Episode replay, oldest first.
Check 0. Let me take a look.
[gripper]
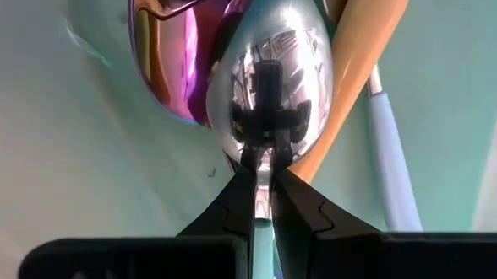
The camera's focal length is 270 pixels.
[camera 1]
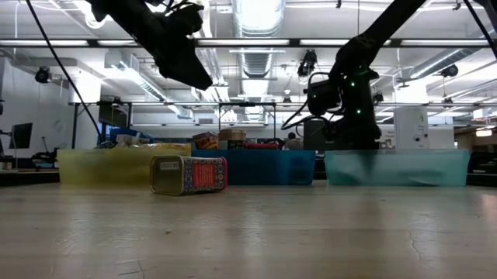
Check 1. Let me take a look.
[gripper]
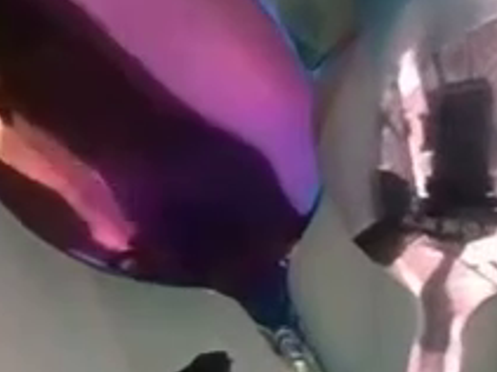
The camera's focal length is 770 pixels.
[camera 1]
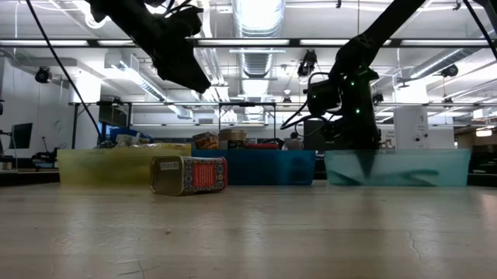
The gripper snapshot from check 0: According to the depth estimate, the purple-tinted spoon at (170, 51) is 8.2 centimetres from the camera.
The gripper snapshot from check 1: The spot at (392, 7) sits 9.1 centimetres from the camera.
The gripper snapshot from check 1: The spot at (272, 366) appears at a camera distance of 12.5 centimetres.
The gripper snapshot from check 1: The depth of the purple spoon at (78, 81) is 9.4 centimetres.
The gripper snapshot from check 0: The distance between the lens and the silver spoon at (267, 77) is 8.2 centimetres.
